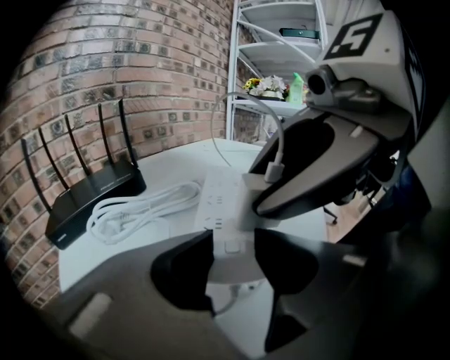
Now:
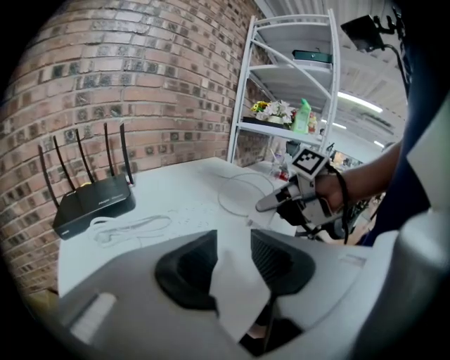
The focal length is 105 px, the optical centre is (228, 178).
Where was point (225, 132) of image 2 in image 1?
[221, 111]
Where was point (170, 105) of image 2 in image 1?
[166, 84]
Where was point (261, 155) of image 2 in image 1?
[256, 135]
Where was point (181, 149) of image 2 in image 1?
[181, 130]
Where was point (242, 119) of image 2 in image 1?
[237, 97]
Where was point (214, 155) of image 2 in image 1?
[213, 135]
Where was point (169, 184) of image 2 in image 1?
[178, 162]
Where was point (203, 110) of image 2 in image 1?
[198, 89]
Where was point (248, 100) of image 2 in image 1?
[239, 79]
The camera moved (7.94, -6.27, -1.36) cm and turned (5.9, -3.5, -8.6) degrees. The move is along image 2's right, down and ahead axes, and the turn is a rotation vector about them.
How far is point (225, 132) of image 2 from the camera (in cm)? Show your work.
Same point in image 1: (221, 111)
Lens distortion: too large to triangulate
Depth by eye ≈ 72.1 cm
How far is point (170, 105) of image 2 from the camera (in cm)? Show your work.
Same point in image 1: (166, 84)
Lens distortion: too large to triangulate
Depth by eye ≈ 38.4 cm
